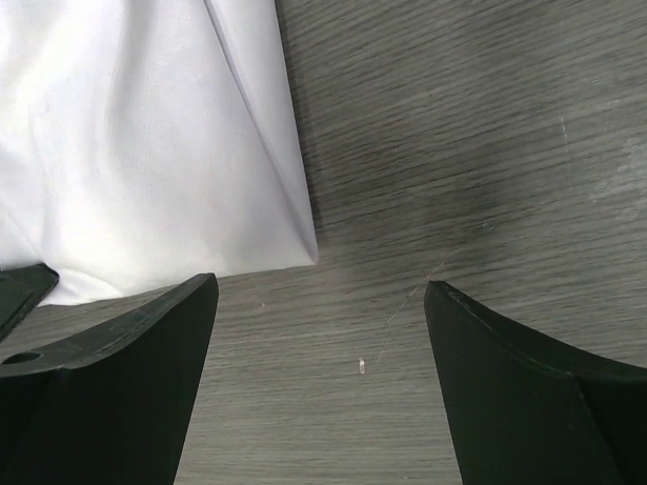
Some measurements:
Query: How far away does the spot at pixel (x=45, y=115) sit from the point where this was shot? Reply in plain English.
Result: It's 17.3 cm away.
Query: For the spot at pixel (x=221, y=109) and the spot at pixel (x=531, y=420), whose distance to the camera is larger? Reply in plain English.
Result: The spot at pixel (x=221, y=109), by depth.
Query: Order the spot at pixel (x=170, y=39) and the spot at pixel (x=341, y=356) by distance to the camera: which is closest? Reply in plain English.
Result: It's the spot at pixel (x=170, y=39).
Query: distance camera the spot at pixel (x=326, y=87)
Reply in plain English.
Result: Looks like 15.4 cm.
